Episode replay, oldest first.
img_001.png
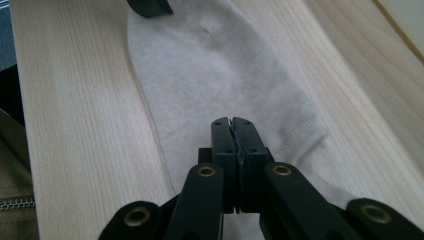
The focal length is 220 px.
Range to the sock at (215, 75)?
Approximately 13.8 cm
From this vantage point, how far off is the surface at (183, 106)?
Approximately 13.3 cm
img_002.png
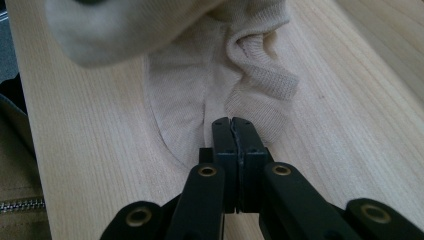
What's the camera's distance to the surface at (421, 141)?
Approximately 10.7 cm
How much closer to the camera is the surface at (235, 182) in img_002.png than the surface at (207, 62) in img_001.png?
7.0 cm
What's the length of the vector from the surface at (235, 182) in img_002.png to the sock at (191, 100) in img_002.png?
Approximately 5.8 cm
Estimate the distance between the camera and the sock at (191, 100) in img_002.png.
Approximately 11.6 cm
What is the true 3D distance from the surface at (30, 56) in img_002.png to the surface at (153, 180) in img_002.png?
Approximately 12.1 cm
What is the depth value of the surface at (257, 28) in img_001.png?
Approximately 14.8 cm
